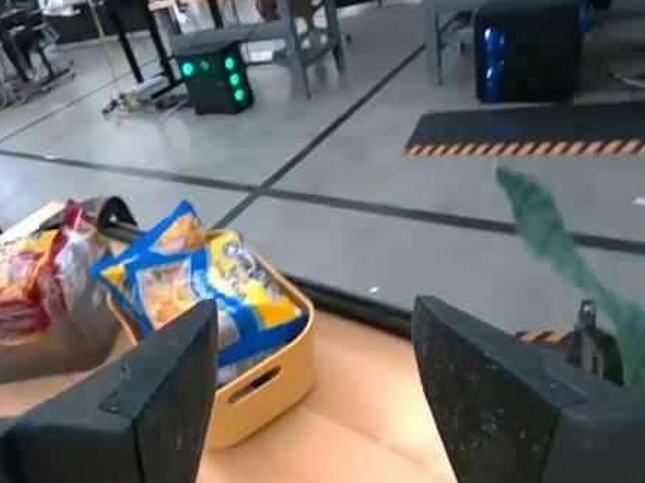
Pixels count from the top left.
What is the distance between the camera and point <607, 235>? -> 182.5 cm
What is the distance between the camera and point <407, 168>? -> 253.6 cm
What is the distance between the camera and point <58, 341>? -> 46.3 cm
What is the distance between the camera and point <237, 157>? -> 311.3 cm
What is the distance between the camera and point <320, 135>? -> 312.4 cm
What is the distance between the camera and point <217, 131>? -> 356.1 cm
